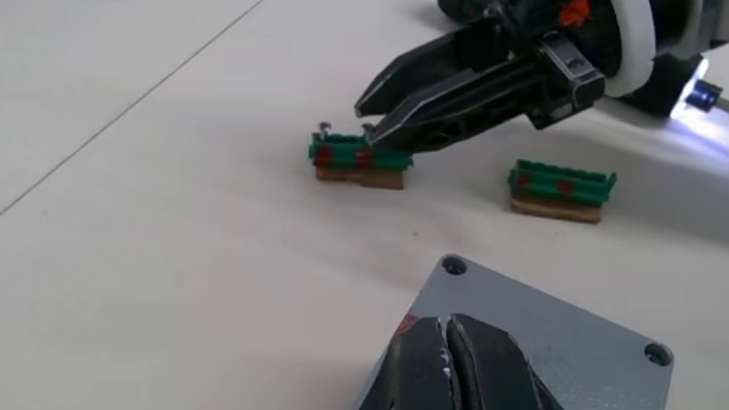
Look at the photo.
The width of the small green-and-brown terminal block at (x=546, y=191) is 2.3 cm.
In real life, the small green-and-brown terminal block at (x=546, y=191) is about 4.4 cm long.
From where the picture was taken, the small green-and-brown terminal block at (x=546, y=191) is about 26.1 cm away.
